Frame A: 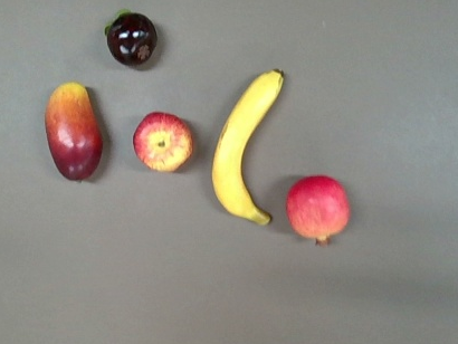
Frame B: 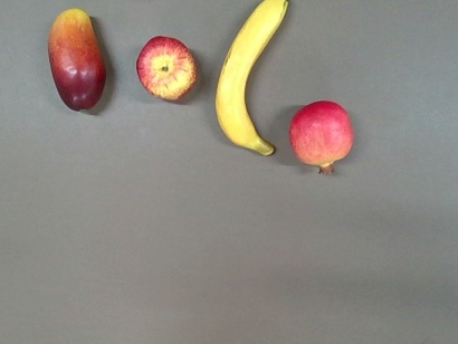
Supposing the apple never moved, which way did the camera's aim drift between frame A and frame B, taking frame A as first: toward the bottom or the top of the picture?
The bottom.
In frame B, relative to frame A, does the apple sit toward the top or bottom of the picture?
Top.
